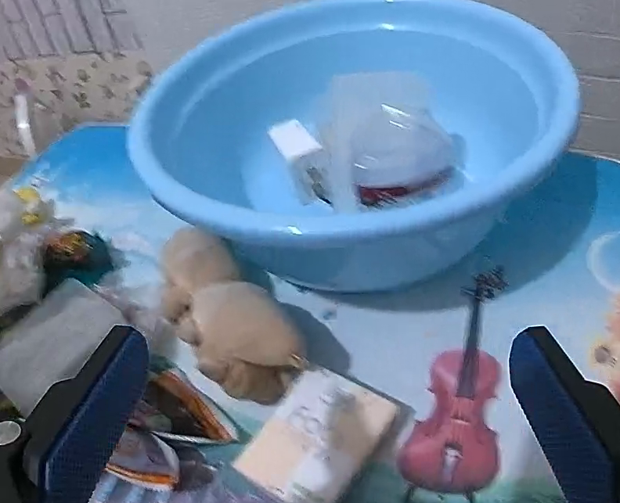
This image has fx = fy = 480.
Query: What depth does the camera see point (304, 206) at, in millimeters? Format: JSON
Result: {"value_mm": 322}
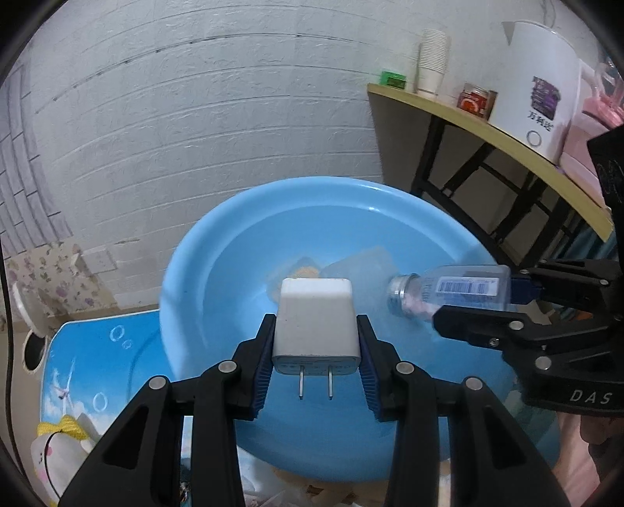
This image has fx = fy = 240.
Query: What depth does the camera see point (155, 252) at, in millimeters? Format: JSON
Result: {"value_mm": 610}
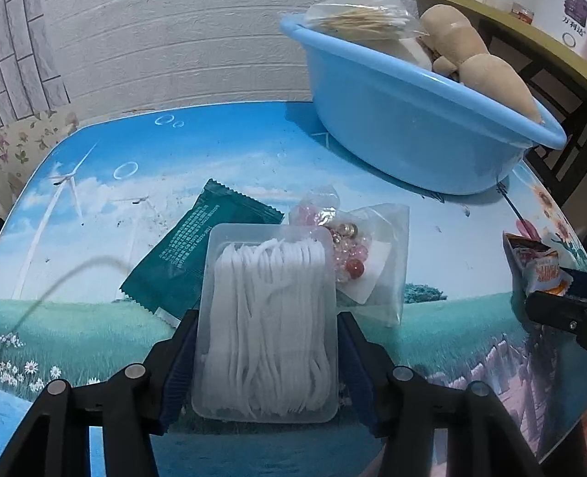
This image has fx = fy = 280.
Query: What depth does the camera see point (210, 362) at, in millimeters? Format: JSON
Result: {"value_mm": 93}
